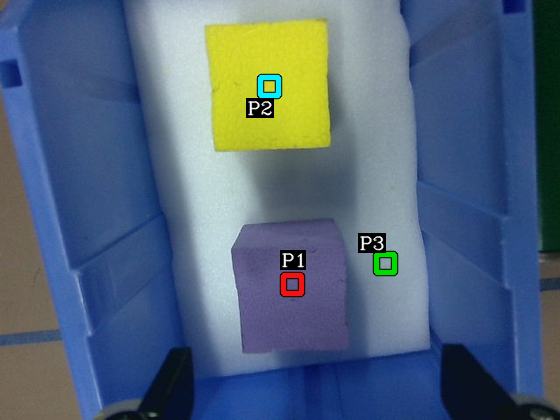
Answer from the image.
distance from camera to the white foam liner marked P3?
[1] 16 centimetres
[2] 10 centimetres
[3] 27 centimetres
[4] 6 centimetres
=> [3] 27 centimetres
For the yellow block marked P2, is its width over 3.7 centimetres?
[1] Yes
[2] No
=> [1] Yes
